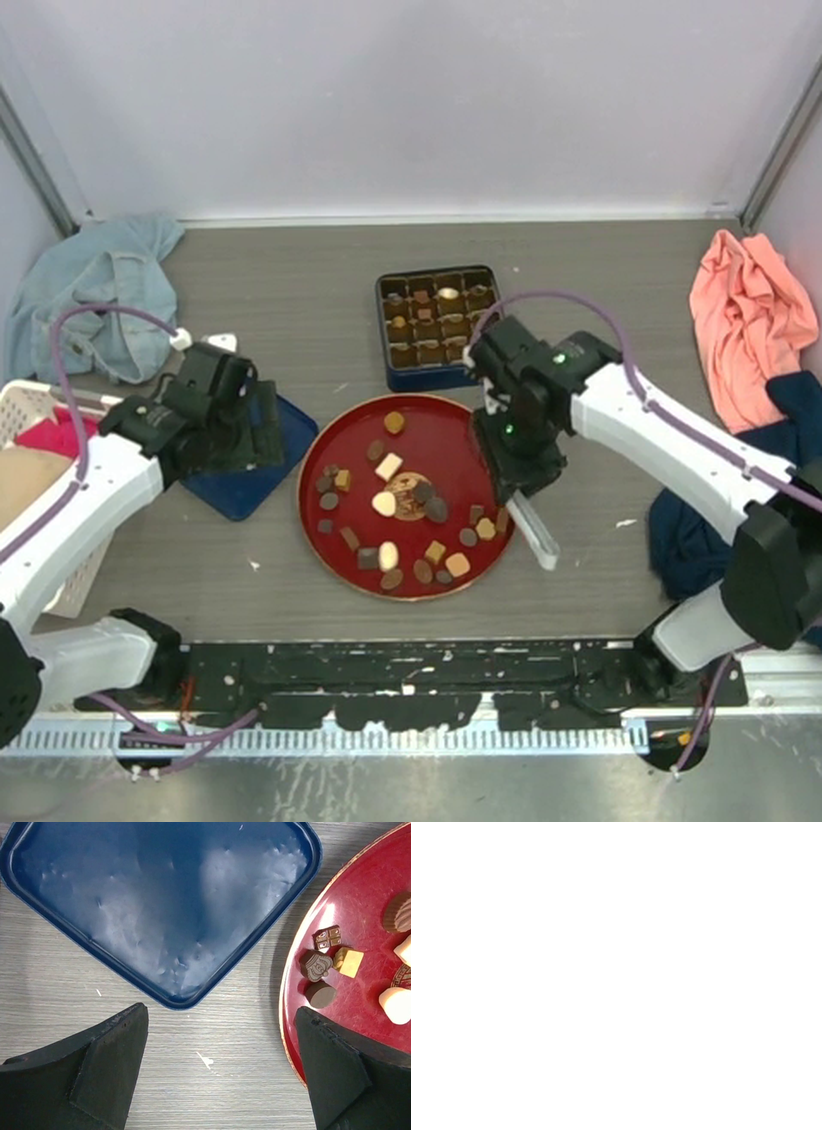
the blue lid located at <159, 906> sideways distance from gripper: 2.0 in to the left
end effector to the blue lid located at <159, 906> axial: 4.3 in
